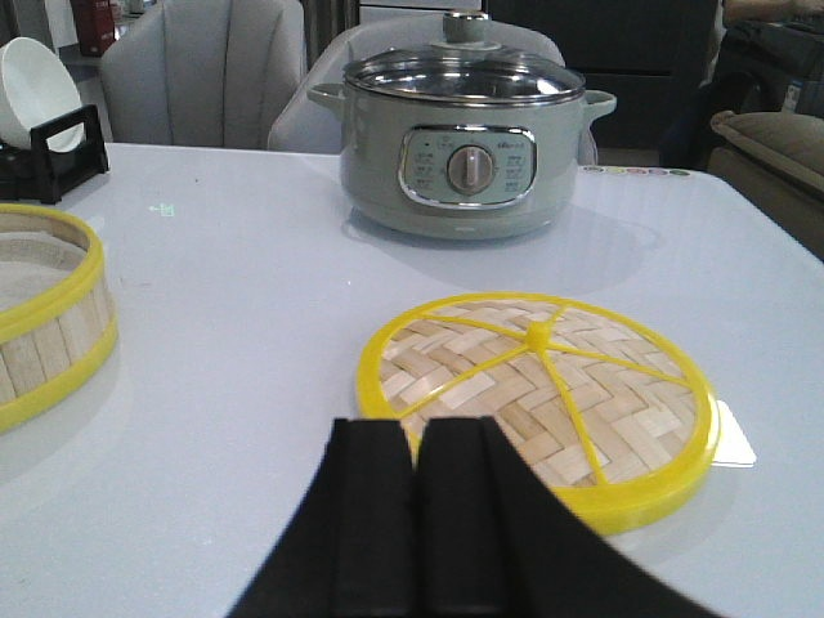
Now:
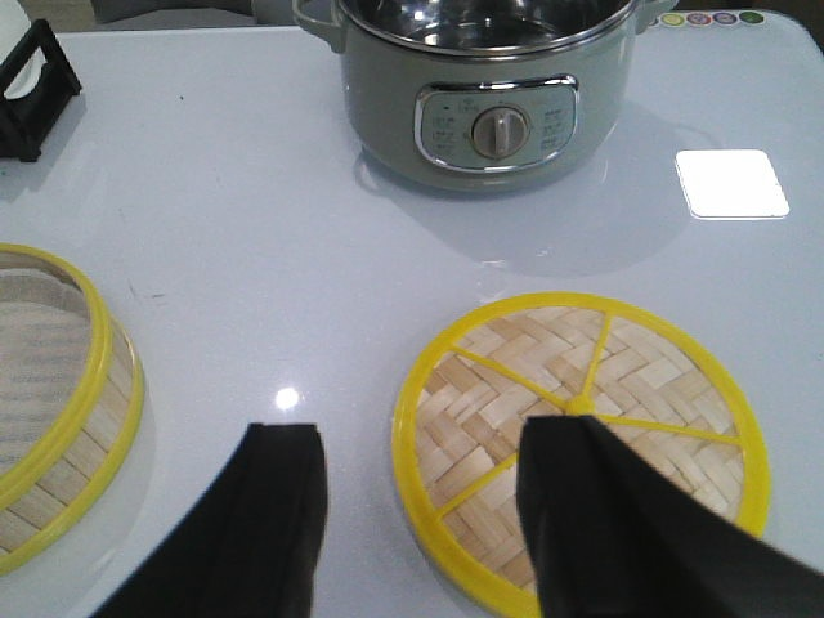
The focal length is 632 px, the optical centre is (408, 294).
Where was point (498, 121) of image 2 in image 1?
[470, 158]
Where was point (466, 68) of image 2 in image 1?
[445, 112]
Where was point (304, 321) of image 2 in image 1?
[282, 308]
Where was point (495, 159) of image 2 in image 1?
[466, 194]
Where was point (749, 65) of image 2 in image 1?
[681, 195]
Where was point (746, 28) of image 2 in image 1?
[677, 178]
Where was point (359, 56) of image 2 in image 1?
[359, 116]
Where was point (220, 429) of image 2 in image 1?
[187, 369]
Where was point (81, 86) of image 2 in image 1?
[108, 169]
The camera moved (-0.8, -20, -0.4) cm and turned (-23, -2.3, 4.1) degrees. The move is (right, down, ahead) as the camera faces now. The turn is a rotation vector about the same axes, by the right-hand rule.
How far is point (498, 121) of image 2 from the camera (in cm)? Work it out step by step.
Match in image 1: (470, 158)
Lens distortion: small
Without the rotation = (470, 158) rotated by (23, 2.3, -4.1) degrees = (489, -159)
Parallax in y = -159 − 121 = -280 px
Pixels from centre = -159 − 294 = -453 px
Depth = (focal length × move down − pixels from centre × move ahead) ÷ parallax = (632 × (-20) − (-453) × (-0.4)) ÷ (-280) = (-12640 − 181.2) ÷ (-280) = -12821.2 ÷ (-280) = 45.8 cm
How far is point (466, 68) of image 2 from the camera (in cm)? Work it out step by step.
Match in image 1: (445, 112)
Lens distortion: small
Without the rotation = (445, 112) rotated by (23, 2.3, -4.1) degrees = (456, -224)
Parallax in y = -224 − 68 = -292 px
Pixels from centre = -224 − 294 = -518 px
Depth = (focal length × move down − pixels from centre × move ahead) ÷ parallax = (632 × (-20) − (-518) × (-0.4)) ÷ (-292) = (-12640 − 207.2) ÷ (-292) = -12847.2 ÷ (-292) = 44.0 cm
